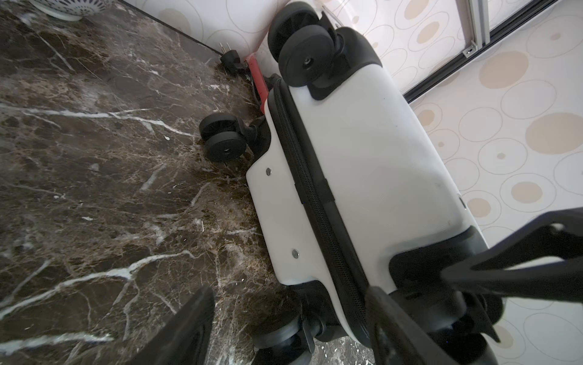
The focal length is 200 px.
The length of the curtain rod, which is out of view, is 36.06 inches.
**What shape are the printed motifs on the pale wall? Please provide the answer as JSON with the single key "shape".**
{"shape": "circle"}

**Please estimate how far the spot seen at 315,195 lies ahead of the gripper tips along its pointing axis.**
around 12.7 centimetres

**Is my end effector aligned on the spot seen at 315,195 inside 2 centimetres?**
no

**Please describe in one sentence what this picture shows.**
A white hard-shell suitcase with black wheels and black corner guards is seen against a dark, white-veined marble-patterned surface and a pale patterned wall, with dark gripper parts in the foreground.

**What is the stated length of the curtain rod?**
36.06 inches

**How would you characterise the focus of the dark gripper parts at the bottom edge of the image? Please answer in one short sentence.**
They appear blurred and out of focus.

